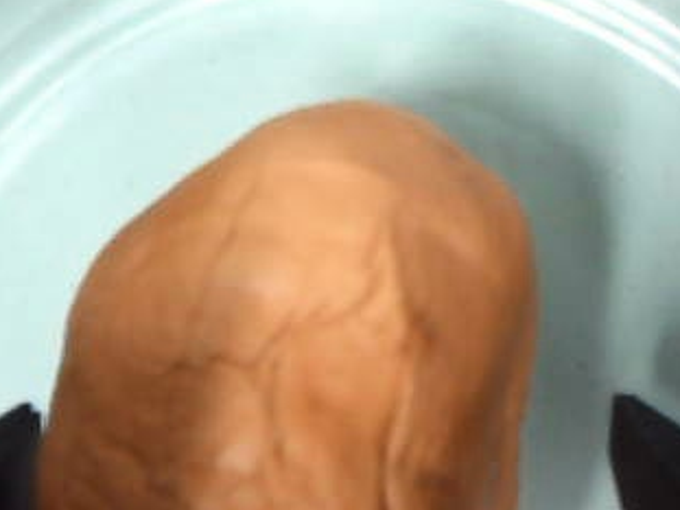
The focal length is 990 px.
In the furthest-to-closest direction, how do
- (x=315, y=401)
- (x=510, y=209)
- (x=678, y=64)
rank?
1. (x=678, y=64)
2. (x=510, y=209)
3. (x=315, y=401)

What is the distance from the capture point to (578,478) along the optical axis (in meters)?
0.14

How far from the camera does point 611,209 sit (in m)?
0.14

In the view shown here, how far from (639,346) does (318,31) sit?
0.07 metres

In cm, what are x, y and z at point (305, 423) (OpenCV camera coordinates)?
(-0.3, 1.6, 9.3)

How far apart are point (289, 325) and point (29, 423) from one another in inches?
1.73

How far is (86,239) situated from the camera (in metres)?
0.16

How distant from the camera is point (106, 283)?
0.10m

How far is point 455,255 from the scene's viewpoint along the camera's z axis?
101 millimetres

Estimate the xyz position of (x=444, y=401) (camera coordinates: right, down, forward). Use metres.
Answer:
(0.010, 0.014, 0.096)

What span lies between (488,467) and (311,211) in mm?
32

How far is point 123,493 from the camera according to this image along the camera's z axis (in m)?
0.10

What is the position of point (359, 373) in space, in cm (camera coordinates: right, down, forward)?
(0.2, 1.1, 9.4)

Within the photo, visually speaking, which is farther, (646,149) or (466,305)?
(646,149)

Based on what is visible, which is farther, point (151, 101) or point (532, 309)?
point (151, 101)

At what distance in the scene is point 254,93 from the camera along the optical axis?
15.6 centimetres

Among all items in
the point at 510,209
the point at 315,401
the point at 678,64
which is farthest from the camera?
the point at 678,64

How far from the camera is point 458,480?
9.7 centimetres

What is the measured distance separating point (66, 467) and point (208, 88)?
75 millimetres

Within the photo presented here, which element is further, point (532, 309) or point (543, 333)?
point (543, 333)

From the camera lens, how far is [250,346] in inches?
3.72
